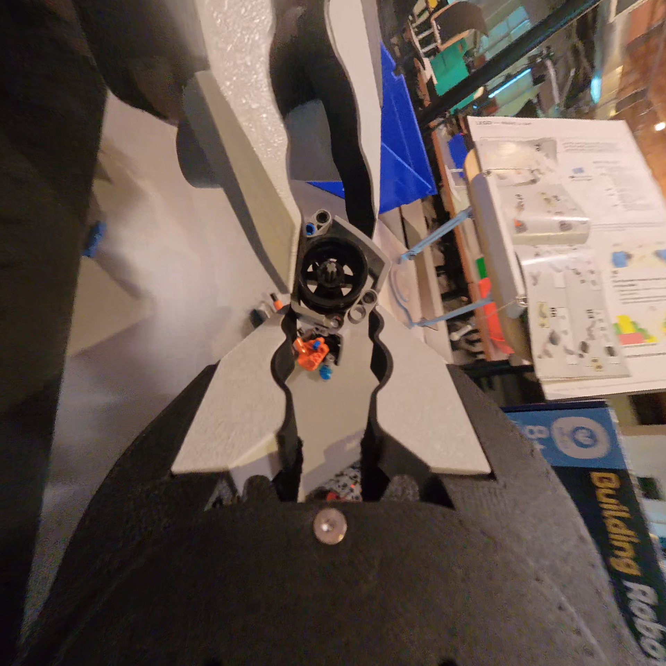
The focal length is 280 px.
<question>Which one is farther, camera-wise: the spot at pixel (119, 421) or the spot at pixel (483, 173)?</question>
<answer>the spot at pixel (483, 173)</answer>
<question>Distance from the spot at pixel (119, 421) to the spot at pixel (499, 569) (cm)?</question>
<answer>18.0 cm</answer>
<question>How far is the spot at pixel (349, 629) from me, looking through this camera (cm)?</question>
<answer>3.9 cm</answer>
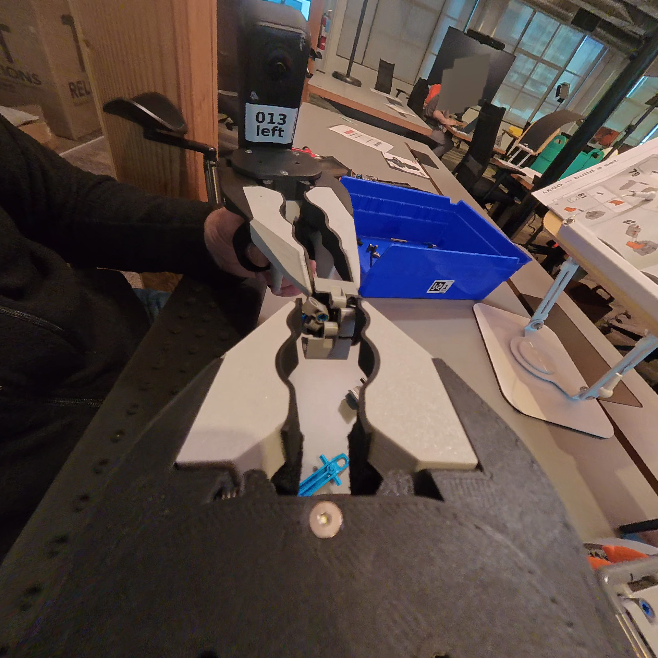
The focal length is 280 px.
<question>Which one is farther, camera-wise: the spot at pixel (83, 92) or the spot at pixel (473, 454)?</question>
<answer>the spot at pixel (83, 92)</answer>
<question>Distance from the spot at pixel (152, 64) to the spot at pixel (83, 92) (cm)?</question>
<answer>252.7 cm</answer>
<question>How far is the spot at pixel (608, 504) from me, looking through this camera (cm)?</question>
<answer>30.1 cm</answer>
